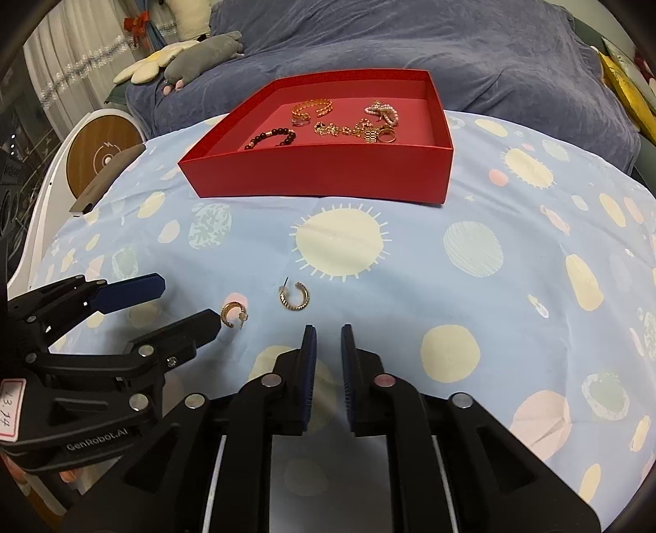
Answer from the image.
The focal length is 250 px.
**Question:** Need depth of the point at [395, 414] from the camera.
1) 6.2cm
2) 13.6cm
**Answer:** 1)

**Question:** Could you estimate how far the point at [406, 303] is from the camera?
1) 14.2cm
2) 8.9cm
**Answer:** 1)

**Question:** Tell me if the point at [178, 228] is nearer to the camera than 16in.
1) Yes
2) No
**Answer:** 1)

